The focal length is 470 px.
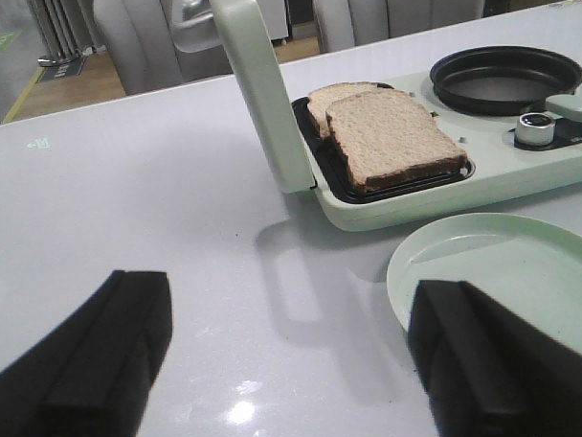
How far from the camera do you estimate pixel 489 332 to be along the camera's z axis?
88mm

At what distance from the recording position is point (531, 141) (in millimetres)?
449

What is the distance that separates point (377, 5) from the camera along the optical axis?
1.32 meters

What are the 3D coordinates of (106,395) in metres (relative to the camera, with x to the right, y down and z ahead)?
(-0.027, 0.026, 0.071)

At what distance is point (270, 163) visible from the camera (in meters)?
0.38

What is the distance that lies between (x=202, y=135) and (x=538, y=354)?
66.5 cm

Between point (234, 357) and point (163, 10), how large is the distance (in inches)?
58.33

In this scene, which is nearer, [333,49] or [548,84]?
[548,84]

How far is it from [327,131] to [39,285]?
0.34 meters

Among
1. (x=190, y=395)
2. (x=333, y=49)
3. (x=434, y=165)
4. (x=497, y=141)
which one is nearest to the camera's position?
(x=190, y=395)

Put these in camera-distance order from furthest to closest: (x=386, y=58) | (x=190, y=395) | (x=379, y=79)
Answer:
(x=386, y=58), (x=379, y=79), (x=190, y=395)

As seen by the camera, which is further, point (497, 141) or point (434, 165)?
point (497, 141)

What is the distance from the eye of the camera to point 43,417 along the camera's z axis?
0.223 feet

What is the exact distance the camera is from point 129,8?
4.872 ft

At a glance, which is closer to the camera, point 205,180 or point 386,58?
point 205,180

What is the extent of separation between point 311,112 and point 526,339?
0.49 metres

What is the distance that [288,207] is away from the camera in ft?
1.74

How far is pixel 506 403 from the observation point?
7.4cm

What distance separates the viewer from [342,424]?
1.086 ft

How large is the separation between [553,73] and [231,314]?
1.573 ft

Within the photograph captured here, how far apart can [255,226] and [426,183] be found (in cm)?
18.6

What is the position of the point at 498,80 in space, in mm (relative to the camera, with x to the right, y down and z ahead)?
(261, -174, 590)

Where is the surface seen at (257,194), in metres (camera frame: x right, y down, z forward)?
(-0.041, -0.029, 0.559)
